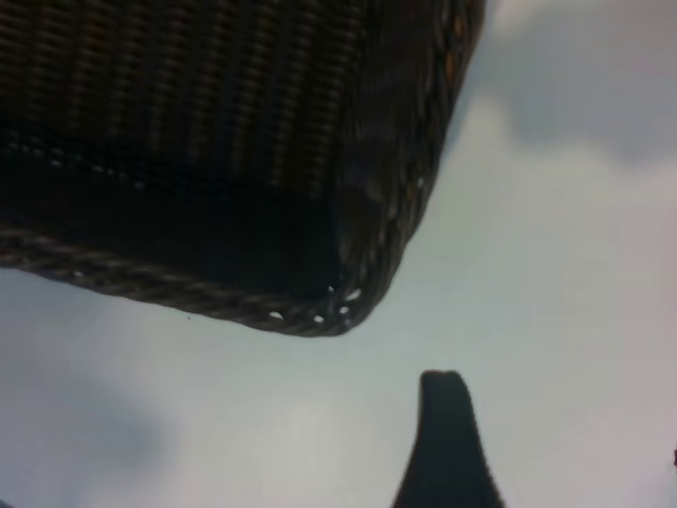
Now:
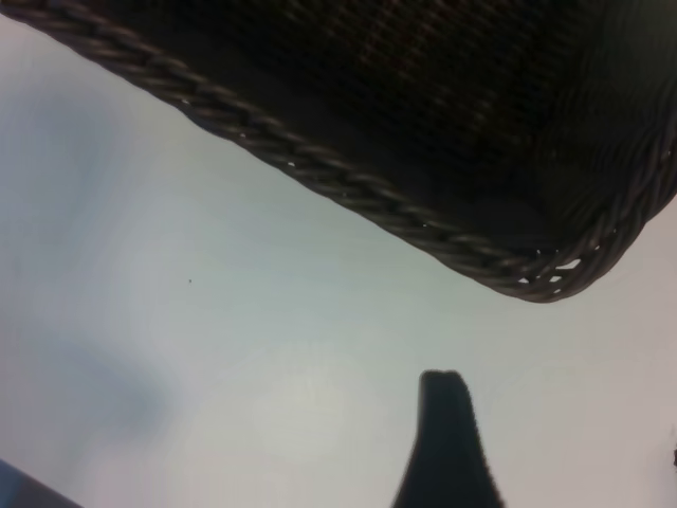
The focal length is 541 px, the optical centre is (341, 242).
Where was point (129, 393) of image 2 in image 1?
[126, 426]
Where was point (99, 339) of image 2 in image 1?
[97, 371]
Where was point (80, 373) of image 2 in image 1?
[77, 405]
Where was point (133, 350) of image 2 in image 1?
[131, 383]
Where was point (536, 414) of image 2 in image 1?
[535, 447]
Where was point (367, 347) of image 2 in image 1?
[365, 379]
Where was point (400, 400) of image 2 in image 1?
[398, 433]
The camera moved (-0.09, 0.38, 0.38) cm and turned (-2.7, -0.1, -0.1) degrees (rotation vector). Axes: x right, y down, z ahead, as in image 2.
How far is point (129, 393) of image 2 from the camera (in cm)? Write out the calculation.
Same point in image 1: (126, 426)
Lens distortion: small
With the camera's turn undone = (126, 426) rotated by (2.7, 0.1, 0.1) degrees = (130, 398)
Parallax in y = 398 - 393 = 5 px, too small to triangulate
Depth by eye ≈ 33.6 cm
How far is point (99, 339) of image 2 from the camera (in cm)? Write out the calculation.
Same point in image 1: (97, 371)
Lens distortion: small
With the camera's turn undone = (97, 371) rotated by (2.7, 0.1, 0.1) degrees = (100, 344)
Parallax in y = 344 - 339 = 5 px, too small to triangulate
Depth by eye ≈ 33.6 cm
